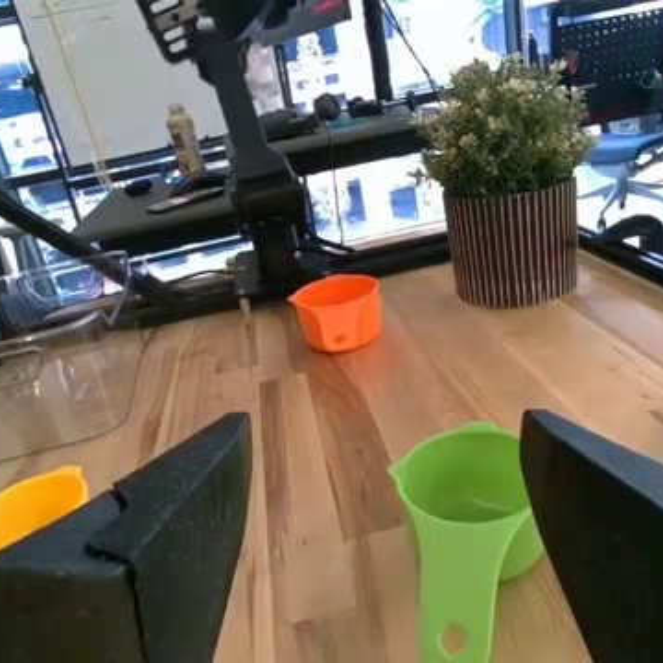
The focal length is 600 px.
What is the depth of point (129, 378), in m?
0.61
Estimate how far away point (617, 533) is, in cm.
7.6
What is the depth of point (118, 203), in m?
1.36
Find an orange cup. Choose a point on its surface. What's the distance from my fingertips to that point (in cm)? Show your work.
Where the fingertips would meet: pixel (395, 437), depth ≈ 10.9 cm
Orange cup: pixel (323, 315), depth ≈ 57.1 cm
Ahead = object depth - fingertip depth = 57.1 - 10.9 = 46.2 cm
Right of the fingertips ≈ -2.4 cm
Down from the fingertips ≈ -3.7 cm
Straight-line distance = sqrt(ahead^2 + right^2 + down^2) = sqrt(46.2^2 + (-2.4)^2 + (-3.7)^2) = 46.4 cm
